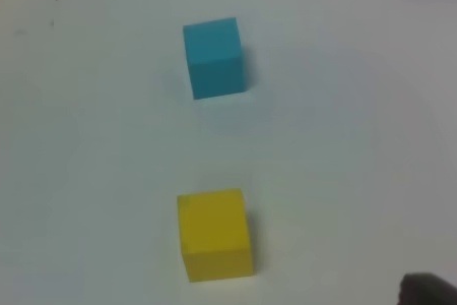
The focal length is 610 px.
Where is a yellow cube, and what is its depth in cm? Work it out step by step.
Location: (214, 232)
Opposite edges: (209, 193), (220, 278)
Size in pixels = √((220 - 209)² + (278 - 193)²) = 86 px
True size ≈ 5.0 cm
Depth = focal length · true size / size in pixels = 610 · 5.0 / 86 = 35.5 cm
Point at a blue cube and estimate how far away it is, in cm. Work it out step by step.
Location: (214, 49)
Opposite edges: (208, 21), (221, 94)
Size in pixels = √((221 - 208)² + (94 - 21)²) = 74 px
True size ≈ 5.3 cm
Depth = focal length · true size / size in pixels = 610 · 5.3 / 74 = 43.7 cm
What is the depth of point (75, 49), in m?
0.508
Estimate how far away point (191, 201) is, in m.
0.359
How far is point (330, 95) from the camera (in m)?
0.434
